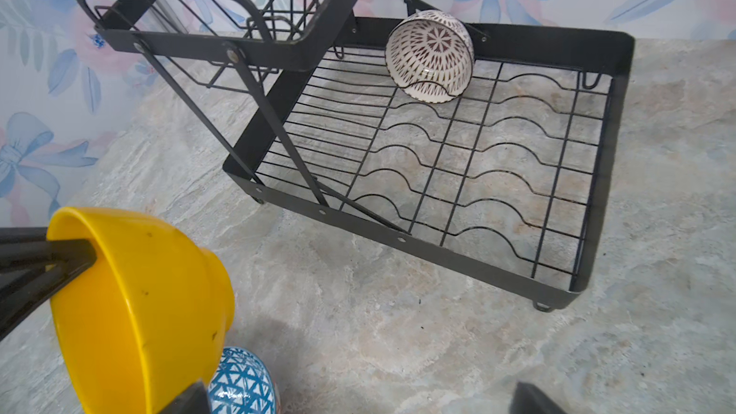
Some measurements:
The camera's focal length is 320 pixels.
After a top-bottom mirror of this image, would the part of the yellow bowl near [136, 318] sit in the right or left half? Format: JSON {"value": "left"}
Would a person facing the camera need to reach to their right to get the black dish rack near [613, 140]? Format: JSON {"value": "no"}
